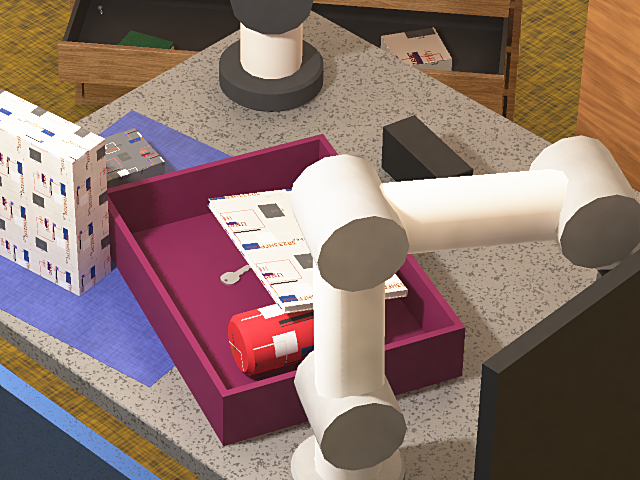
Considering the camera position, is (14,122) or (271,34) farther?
(271,34)

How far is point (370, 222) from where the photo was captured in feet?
8.39

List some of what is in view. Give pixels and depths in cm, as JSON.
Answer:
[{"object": "box", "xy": [52, 196], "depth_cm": 303.2}]

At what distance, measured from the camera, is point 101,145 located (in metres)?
3.01

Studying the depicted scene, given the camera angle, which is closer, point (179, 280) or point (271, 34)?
point (179, 280)

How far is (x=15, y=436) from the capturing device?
8.259 ft

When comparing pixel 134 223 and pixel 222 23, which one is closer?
pixel 134 223

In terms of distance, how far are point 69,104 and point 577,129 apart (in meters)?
1.08

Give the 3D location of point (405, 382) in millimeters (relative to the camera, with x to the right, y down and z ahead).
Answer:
(98, 164, 2970)

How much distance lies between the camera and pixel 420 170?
3219mm

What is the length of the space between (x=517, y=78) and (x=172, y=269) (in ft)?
6.16

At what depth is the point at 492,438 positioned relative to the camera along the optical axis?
246.2 centimetres

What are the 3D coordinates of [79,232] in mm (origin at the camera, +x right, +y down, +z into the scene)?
(-283, -9, 3046)

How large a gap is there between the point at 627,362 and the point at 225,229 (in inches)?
25.54

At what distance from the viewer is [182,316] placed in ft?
10.08

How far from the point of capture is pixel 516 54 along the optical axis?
4634 millimetres

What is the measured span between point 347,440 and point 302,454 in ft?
0.40

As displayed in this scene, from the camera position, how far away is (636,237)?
2685mm
